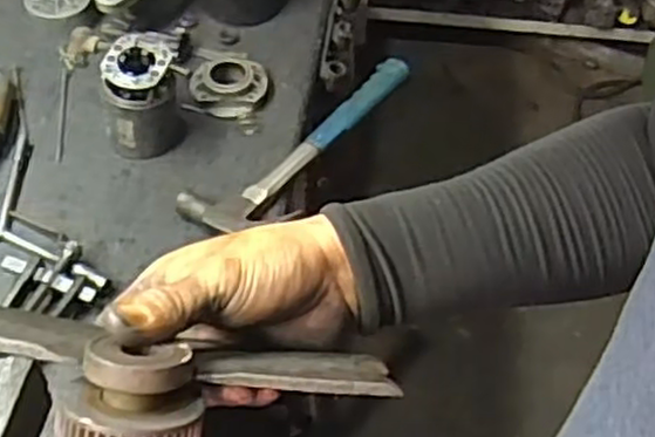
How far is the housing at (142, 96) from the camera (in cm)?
91.1
